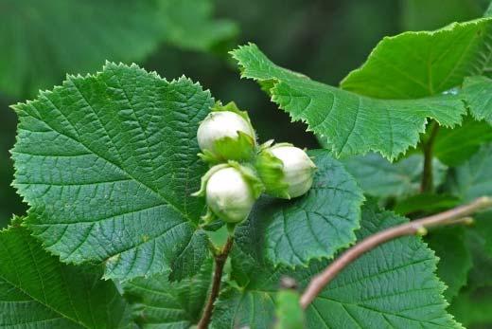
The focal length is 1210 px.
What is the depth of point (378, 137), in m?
0.398
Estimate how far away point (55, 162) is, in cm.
39.2
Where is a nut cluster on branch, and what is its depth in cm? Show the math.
Location: (246, 166)
Opposite edges: (197, 138), (300, 195)
Apparent span = √((300 − 197)² + (195 − 138)²) = 118 px
Physical span ≈ 3.6 cm
Distance = focal length × physical span ÷ apparent span = 1210 × 3.6 ÷ 118 = 36.9 cm
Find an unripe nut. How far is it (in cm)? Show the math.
Location: (229, 194)
Opposite edges: (219, 169), (239, 221)
Apparent span = √((239 − 219)² + (221 − 169)²) = 56 px
Physical span ≈ 1.7 cm
Distance = focal length × physical span ÷ apparent span = 1210 × 1.7 ÷ 56 = 36.7 cm
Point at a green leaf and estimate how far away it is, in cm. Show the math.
Location: (349, 108)
Opposite edges: (243, 76), (457, 123)
Apparent span = √((457 − 243)² + (123 − 76)²) = 219 px
Physical span ≈ 7.3 cm
Distance = focal length × physical span ÷ apparent span = 1210 × 7.3 ÷ 219 = 40.3 cm
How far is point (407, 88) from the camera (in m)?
0.450
